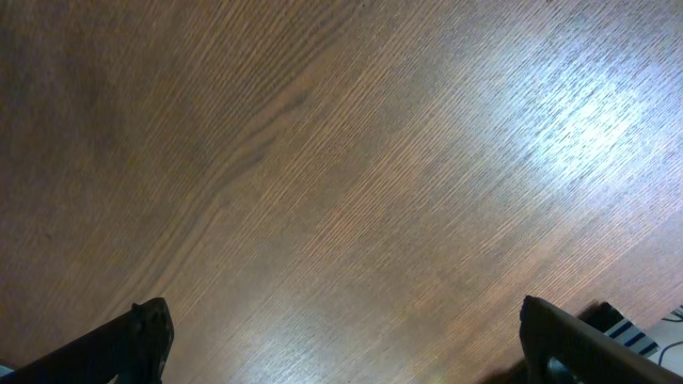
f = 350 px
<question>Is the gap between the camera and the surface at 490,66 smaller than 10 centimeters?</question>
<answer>No.</answer>
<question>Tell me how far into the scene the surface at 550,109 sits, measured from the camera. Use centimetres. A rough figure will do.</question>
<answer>24</answer>
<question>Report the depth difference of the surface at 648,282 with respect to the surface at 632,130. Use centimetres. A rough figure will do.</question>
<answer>5</answer>
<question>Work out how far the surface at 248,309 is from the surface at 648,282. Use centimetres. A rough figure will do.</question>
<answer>35</answer>
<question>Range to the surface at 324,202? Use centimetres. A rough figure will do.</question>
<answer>26</answer>
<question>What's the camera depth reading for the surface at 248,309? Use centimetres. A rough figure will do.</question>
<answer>30</answer>
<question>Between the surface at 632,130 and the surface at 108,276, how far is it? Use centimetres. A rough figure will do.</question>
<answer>42</answer>
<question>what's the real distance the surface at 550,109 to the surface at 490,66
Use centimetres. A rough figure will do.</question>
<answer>6</answer>
